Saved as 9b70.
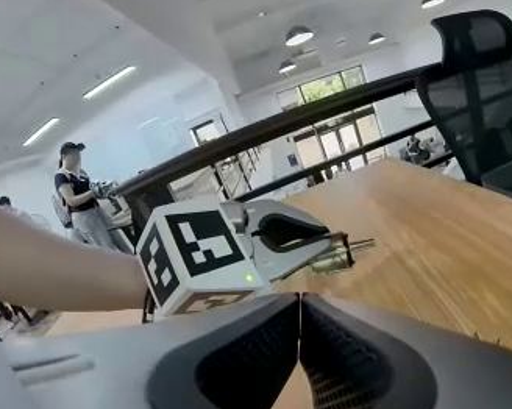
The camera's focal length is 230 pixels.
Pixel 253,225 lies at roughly 261 mm from the camera.
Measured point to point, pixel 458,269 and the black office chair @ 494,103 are 628 mm apart.
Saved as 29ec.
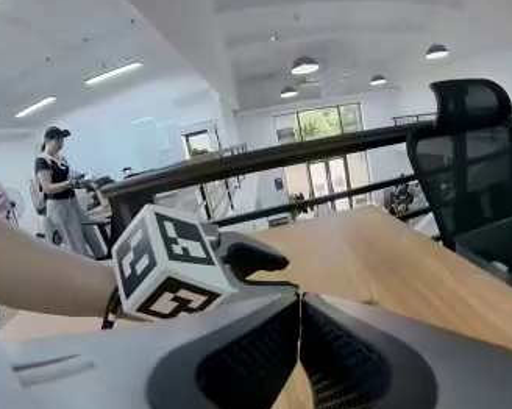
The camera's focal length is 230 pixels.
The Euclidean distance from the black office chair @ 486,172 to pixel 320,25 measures 5727 mm.
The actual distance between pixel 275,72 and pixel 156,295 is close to 7685 mm.
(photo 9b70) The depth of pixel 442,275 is 250 mm.
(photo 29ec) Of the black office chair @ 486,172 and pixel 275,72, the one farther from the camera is pixel 275,72.
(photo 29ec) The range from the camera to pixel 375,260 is 487 mm.
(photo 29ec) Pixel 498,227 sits 512 mm from the camera.
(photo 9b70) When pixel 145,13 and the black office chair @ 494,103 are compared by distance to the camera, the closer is the black office chair @ 494,103.
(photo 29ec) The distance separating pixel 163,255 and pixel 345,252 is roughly 485 mm.
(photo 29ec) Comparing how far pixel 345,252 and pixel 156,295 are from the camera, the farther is pixel 345,252.
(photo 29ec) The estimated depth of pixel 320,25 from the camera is 4497 mm.
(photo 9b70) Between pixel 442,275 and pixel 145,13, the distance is 2374 mm.
